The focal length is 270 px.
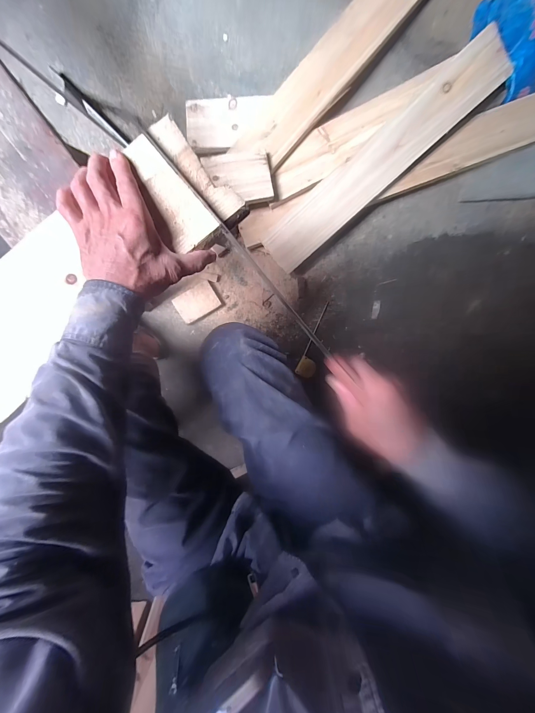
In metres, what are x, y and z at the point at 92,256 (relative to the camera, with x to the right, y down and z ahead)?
(-0.180, -0.103, 0.281)

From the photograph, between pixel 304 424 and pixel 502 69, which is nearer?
pixel 304 424

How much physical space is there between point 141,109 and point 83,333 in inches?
33.71

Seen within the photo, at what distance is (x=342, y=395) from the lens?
33.7cm

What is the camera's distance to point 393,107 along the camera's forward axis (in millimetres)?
695

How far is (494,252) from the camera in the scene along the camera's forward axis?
0.816 meters

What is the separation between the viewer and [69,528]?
9.09 inches

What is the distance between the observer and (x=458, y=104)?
0.691 meters

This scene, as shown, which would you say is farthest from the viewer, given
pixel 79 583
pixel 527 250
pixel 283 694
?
pixel 527 250

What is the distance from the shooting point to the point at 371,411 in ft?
1.059

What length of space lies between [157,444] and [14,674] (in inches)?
9.16

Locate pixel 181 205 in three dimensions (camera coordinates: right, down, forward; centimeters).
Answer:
(-9.9, -17.4, 31.5)

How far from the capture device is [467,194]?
0.807m

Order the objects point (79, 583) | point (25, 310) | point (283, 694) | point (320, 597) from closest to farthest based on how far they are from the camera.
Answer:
point (283, 694) < point (79, 583) < point (320, 597) < point (25, 310)

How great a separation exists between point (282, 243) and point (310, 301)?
187 millimetres

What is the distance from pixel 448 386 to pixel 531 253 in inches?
17.94

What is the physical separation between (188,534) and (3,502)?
243 millimetres

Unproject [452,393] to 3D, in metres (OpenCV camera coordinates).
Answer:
(0.632, 0.125, 0.935)

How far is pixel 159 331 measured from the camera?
812 mm

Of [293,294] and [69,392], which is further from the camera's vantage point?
[293,294]

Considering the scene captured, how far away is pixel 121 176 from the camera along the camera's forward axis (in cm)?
29.1

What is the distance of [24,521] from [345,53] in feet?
3.580

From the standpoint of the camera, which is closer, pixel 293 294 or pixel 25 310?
pixel 25 310
